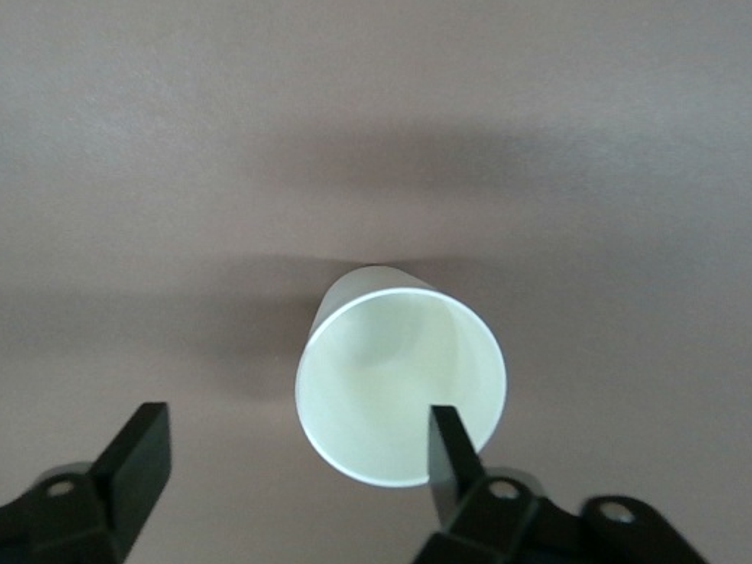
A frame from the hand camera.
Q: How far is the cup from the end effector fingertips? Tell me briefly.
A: Around 12.6 cm to the cup.
